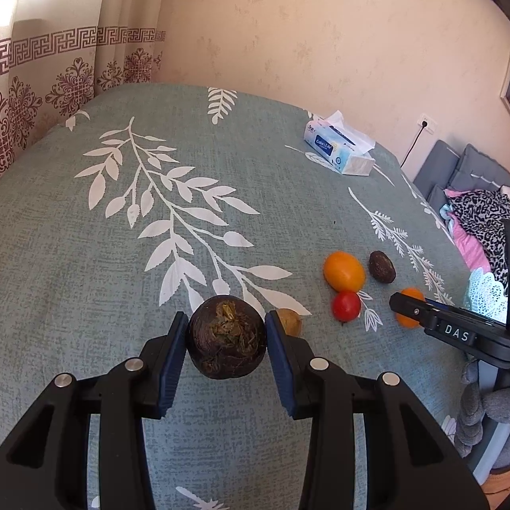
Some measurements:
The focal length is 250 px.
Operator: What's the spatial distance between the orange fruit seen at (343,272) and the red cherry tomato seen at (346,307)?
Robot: approximately 33 mm
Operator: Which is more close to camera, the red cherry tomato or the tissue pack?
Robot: the red cherry tomato
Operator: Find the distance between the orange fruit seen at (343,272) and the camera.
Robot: approximately 205 mm
